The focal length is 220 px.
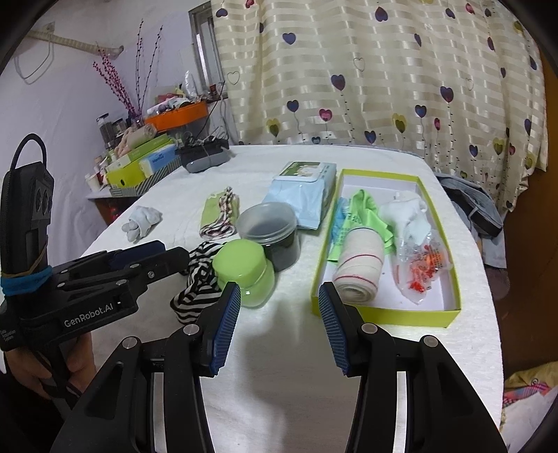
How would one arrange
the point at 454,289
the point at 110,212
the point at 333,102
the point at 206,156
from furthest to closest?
the point at 110,212, the point at 333,102, the point at 206,156, the point at 454,289

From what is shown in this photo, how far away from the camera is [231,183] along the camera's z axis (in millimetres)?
472

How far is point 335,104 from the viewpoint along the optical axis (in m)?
0.664

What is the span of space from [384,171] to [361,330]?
0.442 metres

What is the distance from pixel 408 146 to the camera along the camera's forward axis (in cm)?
64.7

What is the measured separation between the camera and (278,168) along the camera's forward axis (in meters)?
0.497

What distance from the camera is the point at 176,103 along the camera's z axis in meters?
0.717

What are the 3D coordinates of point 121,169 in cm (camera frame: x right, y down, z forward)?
(-51.9, -21.4, 55.4)

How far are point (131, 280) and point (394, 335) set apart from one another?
0.731 ft

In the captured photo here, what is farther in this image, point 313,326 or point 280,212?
point 280,212

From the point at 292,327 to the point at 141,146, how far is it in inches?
29.92

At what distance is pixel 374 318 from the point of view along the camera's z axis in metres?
0.175

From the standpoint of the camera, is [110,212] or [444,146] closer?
[444,146]

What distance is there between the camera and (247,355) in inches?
7.07

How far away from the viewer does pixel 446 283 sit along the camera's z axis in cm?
18.0

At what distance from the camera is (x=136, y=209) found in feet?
1.188

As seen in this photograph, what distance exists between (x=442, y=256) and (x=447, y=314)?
0.065m

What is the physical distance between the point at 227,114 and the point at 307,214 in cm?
80.8

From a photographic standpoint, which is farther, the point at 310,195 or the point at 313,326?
the point at 310,195

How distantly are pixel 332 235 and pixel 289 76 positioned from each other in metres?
0.651

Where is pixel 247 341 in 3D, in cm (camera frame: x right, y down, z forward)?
(-3.0, 10.7, 19.2)

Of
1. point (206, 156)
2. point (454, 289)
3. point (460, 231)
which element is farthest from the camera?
point (206, 156)

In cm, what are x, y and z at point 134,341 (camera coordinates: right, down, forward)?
(-5.7, 4.2, 6.3)
